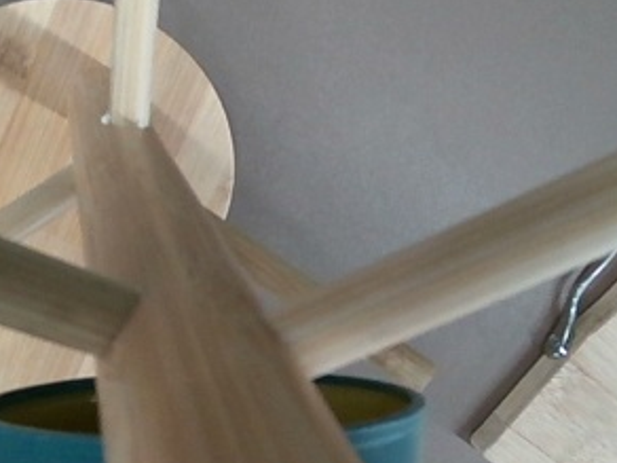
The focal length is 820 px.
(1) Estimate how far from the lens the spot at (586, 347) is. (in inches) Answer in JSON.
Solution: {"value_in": 16}
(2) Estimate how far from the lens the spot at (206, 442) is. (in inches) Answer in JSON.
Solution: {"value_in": 3}
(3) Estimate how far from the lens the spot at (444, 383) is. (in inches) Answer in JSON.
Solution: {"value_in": 16}
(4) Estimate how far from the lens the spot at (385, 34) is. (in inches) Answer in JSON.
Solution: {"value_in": 14}
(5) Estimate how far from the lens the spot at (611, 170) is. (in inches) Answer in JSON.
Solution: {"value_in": 3}
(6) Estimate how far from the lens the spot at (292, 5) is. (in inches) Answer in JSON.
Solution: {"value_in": 13}
